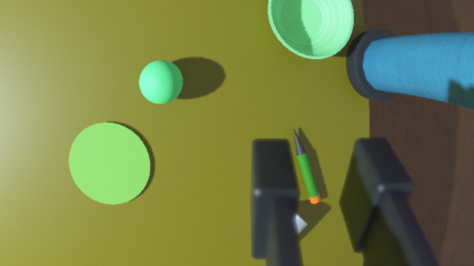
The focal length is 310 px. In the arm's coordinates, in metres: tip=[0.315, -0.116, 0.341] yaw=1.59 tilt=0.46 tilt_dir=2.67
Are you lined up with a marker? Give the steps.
Marker: at (306, 171)
Spot straight below the gripper: (207, 102)
Error right in the picture ≈ 0.112 m
Error up in the picture ≈ -0.080 m
Picture right, in the arm's axes = (cos(yaw), sin(yaw)) = (cos(1.59), sin(1.59)) = (-0.019, 1.000)
Picture up, in the arm's axes = (-sin(yaw), cos(yaw)) = (-1.000, -0.019)
Move = error right · picture right + error up · picture up = 0.112 · (-0.019, 1.000) + (-0.080) · (-1.000, -0.019) = (0.078, 0.114) m
New position = tip + move = (0.315, -0.116) + (0.078, 0.114) = (0.393, -0.002) m
Distance to move = √(0.078² + 0.114²) = 0.138 m
Lined up (within 0.02 m)? 0.138 ≥ 0.02, so no
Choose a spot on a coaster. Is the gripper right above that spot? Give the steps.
Coaster: at (109, 163)
Spot straight below the gripper: (207, 102)
Error right in the picture ≈ -0.107 m
Error up in the picture ≈ -0.062 m
Picture right, in the arm's axes = (cos(yaw), sin(yaw)) = (cos(1.59), sin(1.59)) = (-0.019, 1.000)
Picture up, in the arm's axes = (-sin(yaw), cos(yaw)) = (-1.000, -0.019)
Move = error right · picture right + error up · picture up = -0.107 · (-0.019, 1.000) + (-0.062) · (-1.000, -0.019) = (0.064, -0.106) m
New position = tip + move = (0.315, -0.116) + (0.064, -0.106) = (0.379, -0.222) m
Distance to move = √(0.064² + (-0.106)²) = 0.124 m
Lined up (within 0.02 m)? 0.124 ≥ 0.02, so no
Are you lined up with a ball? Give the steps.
Ball: at (161, 81)
Spot straight below the gripper: (207, 102)
Error right in the picture ≈ -0.048 m
Error up in the picture ≈ 0.023 m
Picture right, in the arm's axes = (cos(yaw), sin(yaw)) = (cos(1.59), sin(1.59)) = (-0.019, 1.000)
Picture up, in the arm's axes = (-sin(yaw), cos(yaw)) = (-1.000, -0.019)
Move = error right · picture right + error up · picture up = -0.048 · (-0.019, 1.000) + 0.023 · (-1.000, -0.019) = (-0.022, -0.048) m
New position = tip + move = (0.315, -0.116) + (-0.022, -0.048) = (0.293, -0.164) m
Distance to move = √((-0.022)² + (-0.048)²) = 0.053 m
Lined up (within 0.02 m)? 0.053 ≥ 0.02, so no
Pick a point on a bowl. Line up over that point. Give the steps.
Bowl: at (310, 13)
Spot straight below the gripper: (207, 102)
Error right in the picture ≈ 0.117 m
Error up in the picture ≈ 0.104 m
Picture right, in the arm's axes = (cos(yaw), sin(yaw)) = (cos(1.59), sin(1.59)) = (-0.019, 1.000)
Picture up, in the arm's axes = (-sin(yaw), cos(yaw)) = (-1.000, -0.019)
Move = error right · picture right + error up · picture up = 0.117 · (-0.019, 1.000) + 0.104 · (-1.000, -0.019) = (-0.106, 0.115) m
New position = tip + move = (0.315, -0.116) + (-0.106, 0.115) = (0.209, -0.001) m
Distance to move = √((-0.106)² + 0.115²) = 0.156 m
Lined up to begin with (within 0.02 m)? 0.156 ≥ 0.02, so no
